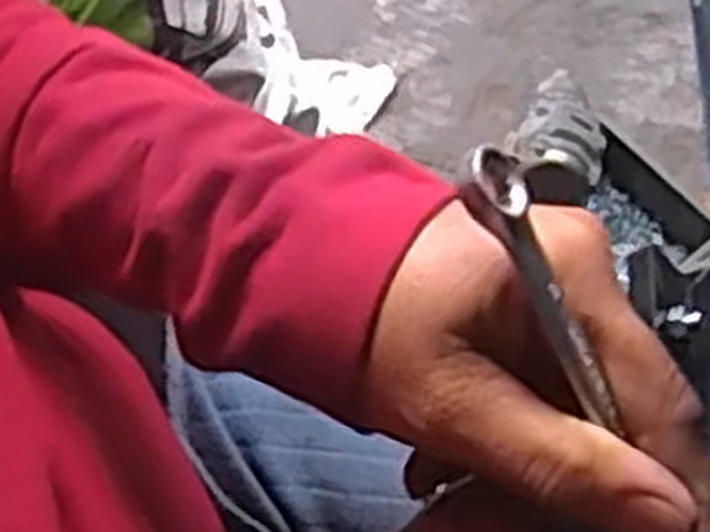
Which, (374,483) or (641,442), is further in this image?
(374,483)

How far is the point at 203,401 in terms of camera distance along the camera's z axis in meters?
0.444

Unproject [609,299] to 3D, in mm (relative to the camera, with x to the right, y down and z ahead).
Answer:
(58, 8, 285)

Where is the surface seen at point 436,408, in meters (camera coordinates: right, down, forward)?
(0.018, 0.032, 0.282)

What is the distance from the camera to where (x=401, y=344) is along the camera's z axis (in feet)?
0.931

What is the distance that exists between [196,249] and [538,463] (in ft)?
0.322

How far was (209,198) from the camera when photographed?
0.309m

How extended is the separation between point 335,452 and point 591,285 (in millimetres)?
173

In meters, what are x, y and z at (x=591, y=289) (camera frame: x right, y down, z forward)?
(0.054, 0.005, 0.284)

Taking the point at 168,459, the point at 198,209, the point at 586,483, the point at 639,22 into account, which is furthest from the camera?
the point at 639,22

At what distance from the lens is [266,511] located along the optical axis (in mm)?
432

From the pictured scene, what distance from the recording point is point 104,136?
12.72 inches

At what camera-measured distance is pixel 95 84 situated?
0.338 metres

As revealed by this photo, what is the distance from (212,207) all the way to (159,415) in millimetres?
145

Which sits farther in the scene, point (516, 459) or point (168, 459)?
point (168, 459)

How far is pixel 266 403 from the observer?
0.445m

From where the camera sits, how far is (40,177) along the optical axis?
0.330m

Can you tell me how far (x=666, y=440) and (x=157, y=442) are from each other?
20.3 cm

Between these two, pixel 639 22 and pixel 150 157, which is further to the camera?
pixel 639 22

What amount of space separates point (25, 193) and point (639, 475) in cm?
17.3

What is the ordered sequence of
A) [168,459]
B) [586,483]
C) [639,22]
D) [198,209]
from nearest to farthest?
[586,483], [198,209], [168,459], [639,22]

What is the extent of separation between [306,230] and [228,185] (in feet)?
0.081

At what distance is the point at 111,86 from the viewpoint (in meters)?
0.339
